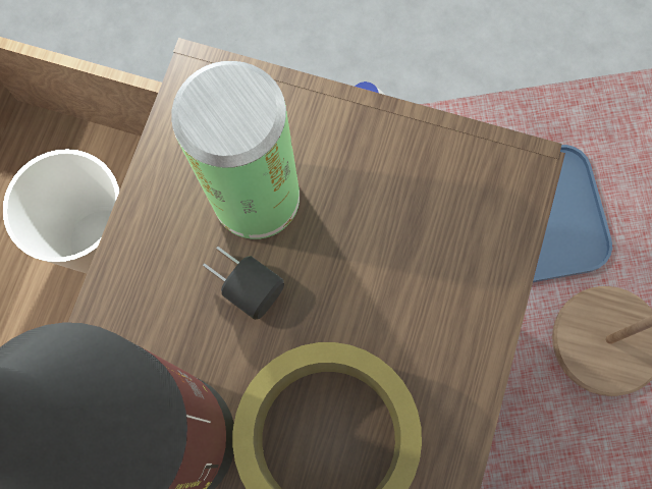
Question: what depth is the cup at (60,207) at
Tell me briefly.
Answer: From the viewpoint of this photo, the cup at (60,207) is 61.6 cm away.

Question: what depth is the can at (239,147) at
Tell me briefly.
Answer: From the viewpoint of this photo, the can at (239,147) is 36.6 cm away.

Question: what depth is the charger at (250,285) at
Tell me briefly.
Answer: From the viewpoint of this photo, the charger at (250,285) is 46.2 cm away.

